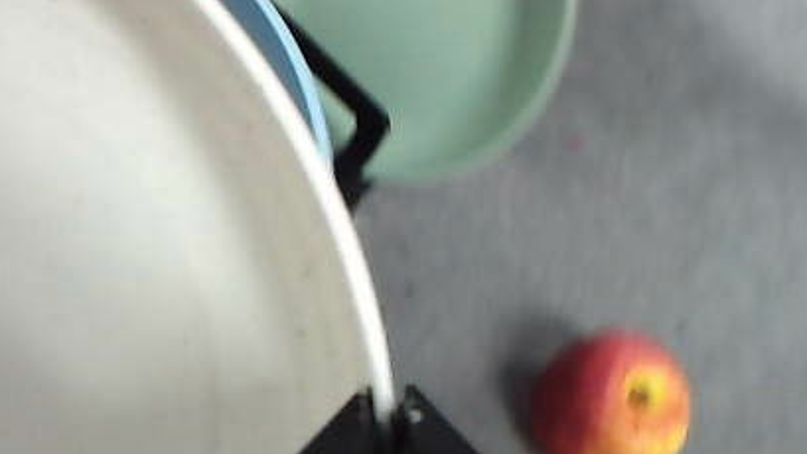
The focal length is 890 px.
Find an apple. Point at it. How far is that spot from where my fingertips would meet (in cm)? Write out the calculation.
Where the fingertips would meet: at (387, 417), depth: about 13.3 cm
Apple: at (610, 405), depth: about 41.7 cm
Ahead = object depth - fingertip depth = 41.7 - 13.3 = 28.4 cm
Right of the fingertips: about 10.3 cm
Down from the fingertips: about 5.2 cm
Straight-line distance = sqrt(ahead^2 + right^2 + down^2) = sqrt(28.4^2 + 10.3^2 + 5.2^2) = 30.7 cm
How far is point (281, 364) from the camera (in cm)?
15.4
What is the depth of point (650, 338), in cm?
51.8
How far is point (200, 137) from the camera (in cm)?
15.2
